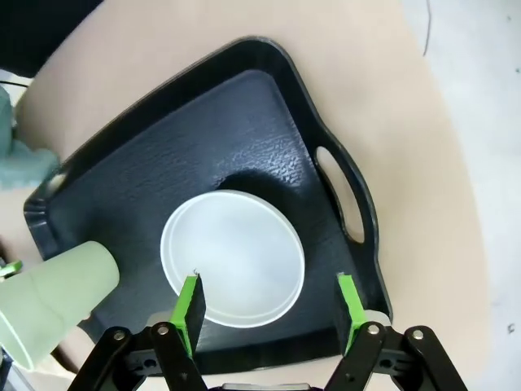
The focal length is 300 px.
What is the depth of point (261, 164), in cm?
24.4
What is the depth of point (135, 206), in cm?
28.5
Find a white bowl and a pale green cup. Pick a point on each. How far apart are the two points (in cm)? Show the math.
White bowl: at (231, 257), depth ≈ 25.6 cm
Pale green cup: at (53, 296), depth ≈ 21.2 cm
Difference across the image ≈ 16.8 cm
Depth difference = 25.6 - 21.2 = 4.4 cm
Distance = sqrt(difference across the image^2 + depth difference^2) = sqrt(16.8^2 + 4.4^2) = 17.4 cm
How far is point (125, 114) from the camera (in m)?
0.234
